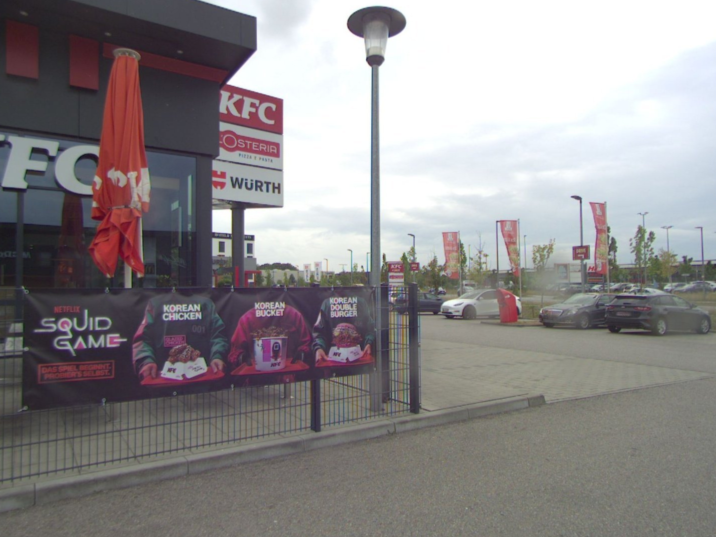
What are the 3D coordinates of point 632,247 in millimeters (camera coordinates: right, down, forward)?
(14065, -1020, 26634)

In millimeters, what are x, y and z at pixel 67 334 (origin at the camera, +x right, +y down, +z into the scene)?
(-1999, 438, 3228)

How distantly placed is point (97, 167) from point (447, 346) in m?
8.46

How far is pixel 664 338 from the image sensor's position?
49.5 feet

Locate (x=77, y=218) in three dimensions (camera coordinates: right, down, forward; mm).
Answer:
(-7502, -1287, 12584)

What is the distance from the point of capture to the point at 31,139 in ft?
28.2

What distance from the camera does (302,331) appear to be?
4.34 metres

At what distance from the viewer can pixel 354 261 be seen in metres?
78.6

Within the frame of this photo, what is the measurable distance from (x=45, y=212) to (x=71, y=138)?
1.49 meters

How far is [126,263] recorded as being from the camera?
5910 mm

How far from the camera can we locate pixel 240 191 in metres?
45.4

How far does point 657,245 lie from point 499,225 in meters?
31.6

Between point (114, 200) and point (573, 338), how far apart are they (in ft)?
41.5

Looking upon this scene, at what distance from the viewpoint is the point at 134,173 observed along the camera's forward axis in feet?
20.0

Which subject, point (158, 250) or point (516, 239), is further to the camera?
point (158, 250)

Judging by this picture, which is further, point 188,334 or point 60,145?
point 60,145

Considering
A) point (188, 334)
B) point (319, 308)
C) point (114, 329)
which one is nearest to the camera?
point (114, 329)

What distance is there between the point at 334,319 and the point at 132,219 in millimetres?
3223

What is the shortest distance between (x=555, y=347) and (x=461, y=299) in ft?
49.8

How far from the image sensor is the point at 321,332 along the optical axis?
4418mm

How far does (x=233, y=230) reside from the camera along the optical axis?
1826 inches

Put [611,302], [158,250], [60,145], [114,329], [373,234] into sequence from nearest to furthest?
1. [114,329]
2. [373,234]
3. [60,145]
4. [611,302]
5. [158,250]
